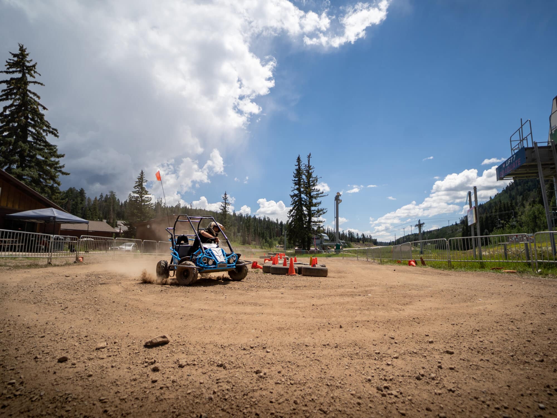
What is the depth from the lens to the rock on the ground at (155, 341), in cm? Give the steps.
Edges: (144, 345), (169, 338)
Physical span across the view: about 30.6 cm
Apparent span = sqrt((169 - 144)^2 + (345 - 338)^2) = 26 px
Focal length: about 260 px
Distance = focal length * physical span / apparent span = 260 * 30.6 / 26 = 306.0 cm
